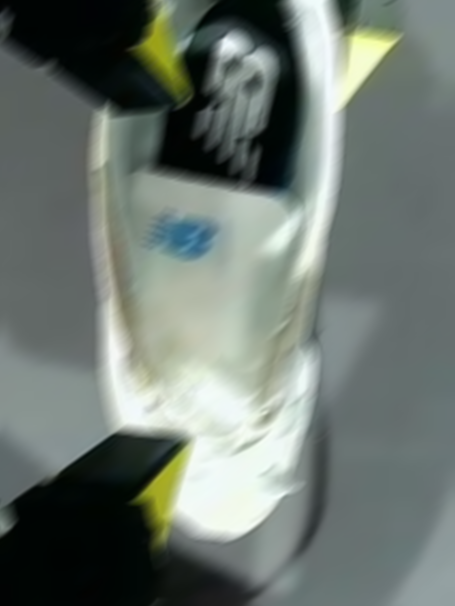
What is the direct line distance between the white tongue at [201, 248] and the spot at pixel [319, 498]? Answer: 22.0 centimetres.
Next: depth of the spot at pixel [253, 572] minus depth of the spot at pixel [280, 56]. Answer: 16.4 centimetres.
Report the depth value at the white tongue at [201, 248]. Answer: 14.5 centimetres.
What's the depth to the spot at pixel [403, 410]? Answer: 25.8 centimetres.
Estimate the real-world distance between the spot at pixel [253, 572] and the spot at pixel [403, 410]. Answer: 19.2 centimetres.
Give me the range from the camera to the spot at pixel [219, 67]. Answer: 16.7 centimetres.
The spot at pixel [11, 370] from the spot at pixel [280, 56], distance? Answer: 24.5 centimetres.
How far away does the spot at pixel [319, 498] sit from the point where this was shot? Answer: 28.8 centimetres.
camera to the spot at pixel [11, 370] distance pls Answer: 27.6 centimetres.
